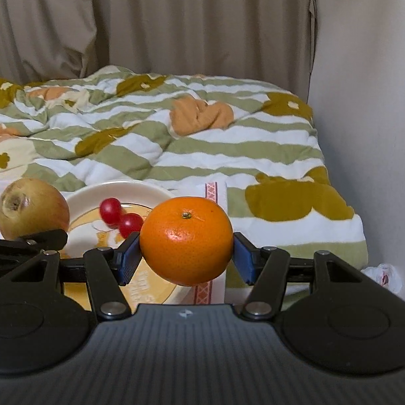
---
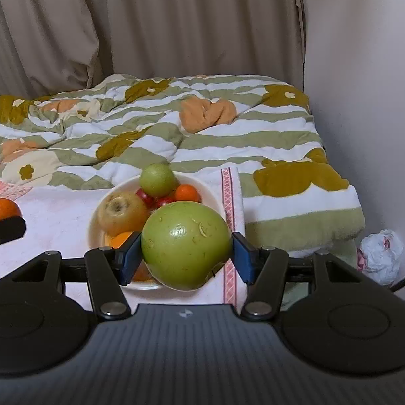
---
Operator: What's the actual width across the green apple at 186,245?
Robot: approx. 4.4 centimeters
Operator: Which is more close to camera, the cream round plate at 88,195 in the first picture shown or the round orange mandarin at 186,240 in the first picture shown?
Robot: the round orange mandarin
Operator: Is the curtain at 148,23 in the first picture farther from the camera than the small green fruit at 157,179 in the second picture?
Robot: yes
